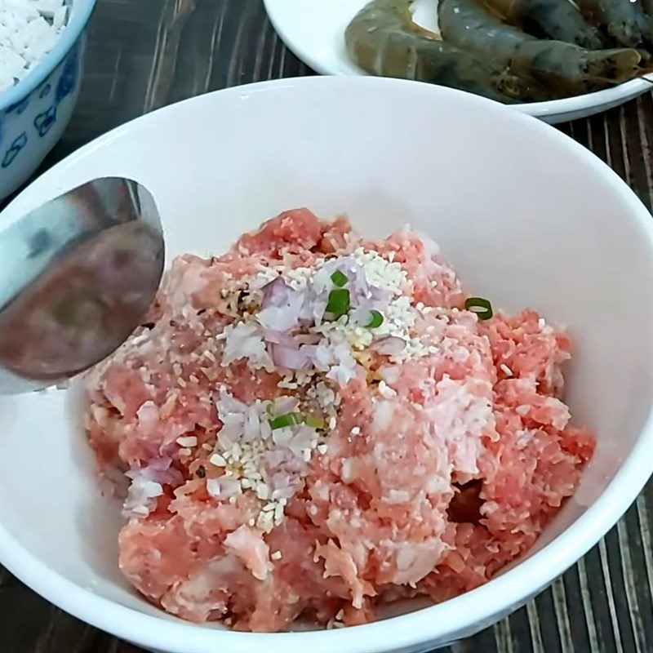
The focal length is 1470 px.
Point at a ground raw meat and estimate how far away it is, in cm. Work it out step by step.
Location: (326, 429)
Opposite edges: (94, 446), (567, 413)
Size in pixels = √((567 − 94)² + (446 − 413)²) = 474 px
True size ≈ 13.0 cm
Depth = focal length × true size / size in pixels = 1470 × 13.0 / 474 = 40.3 cm
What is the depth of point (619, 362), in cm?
41.8
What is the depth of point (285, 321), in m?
0.406
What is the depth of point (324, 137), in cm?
48.4
